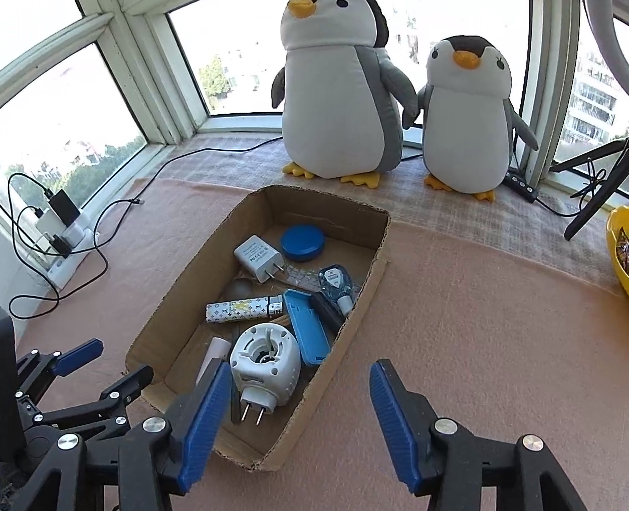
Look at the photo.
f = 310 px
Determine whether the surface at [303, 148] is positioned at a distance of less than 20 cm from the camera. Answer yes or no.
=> no
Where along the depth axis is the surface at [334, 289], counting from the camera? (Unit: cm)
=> 29.9 cm
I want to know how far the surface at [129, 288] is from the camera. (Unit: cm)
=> 38.7 cm
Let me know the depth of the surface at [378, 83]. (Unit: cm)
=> 34.3 cm
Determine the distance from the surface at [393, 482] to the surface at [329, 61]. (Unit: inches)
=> 17.4 in
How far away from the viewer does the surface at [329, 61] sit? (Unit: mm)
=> 323 mm
